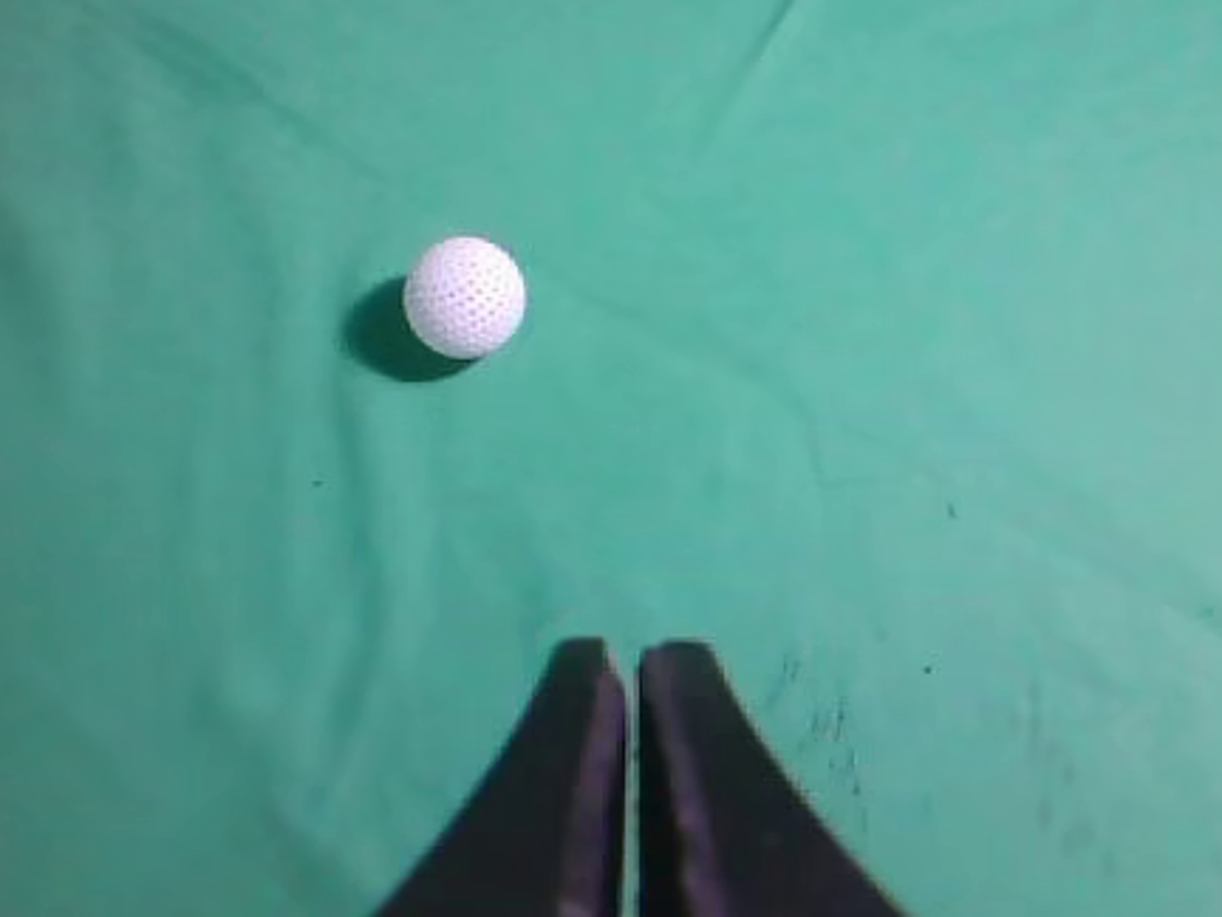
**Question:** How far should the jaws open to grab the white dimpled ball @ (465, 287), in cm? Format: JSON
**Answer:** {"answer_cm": 3.9}

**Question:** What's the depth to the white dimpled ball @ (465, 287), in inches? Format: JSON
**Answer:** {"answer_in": 17.8}

